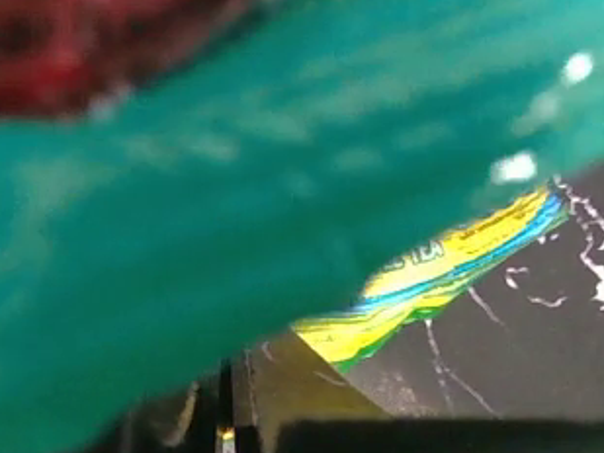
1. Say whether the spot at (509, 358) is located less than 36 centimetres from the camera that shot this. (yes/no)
Yes
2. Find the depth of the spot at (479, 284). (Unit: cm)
24.2
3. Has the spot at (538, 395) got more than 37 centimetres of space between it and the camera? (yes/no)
No
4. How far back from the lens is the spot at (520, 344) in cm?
24.4
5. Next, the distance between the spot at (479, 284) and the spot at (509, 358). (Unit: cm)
2.4
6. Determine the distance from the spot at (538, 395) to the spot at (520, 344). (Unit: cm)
1.6
